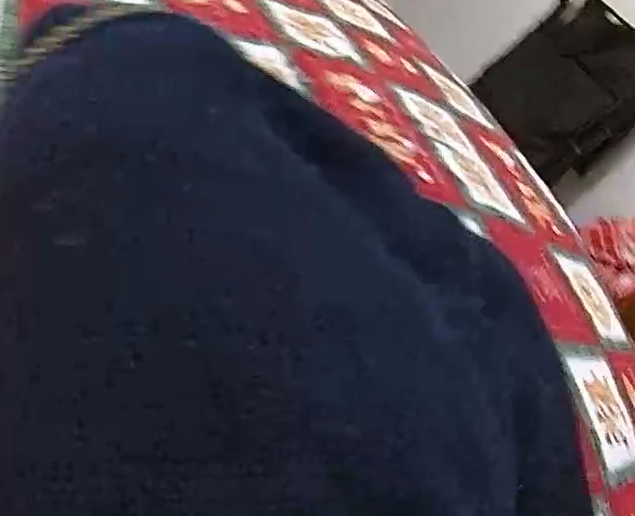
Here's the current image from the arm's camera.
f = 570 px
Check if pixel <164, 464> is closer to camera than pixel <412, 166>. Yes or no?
Yes.
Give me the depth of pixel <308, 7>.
503 mm.
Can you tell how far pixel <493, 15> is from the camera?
2222 mm.
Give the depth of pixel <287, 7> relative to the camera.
470 mm.
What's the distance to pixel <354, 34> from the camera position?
513 mm.
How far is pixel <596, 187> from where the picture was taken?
1862 mm.
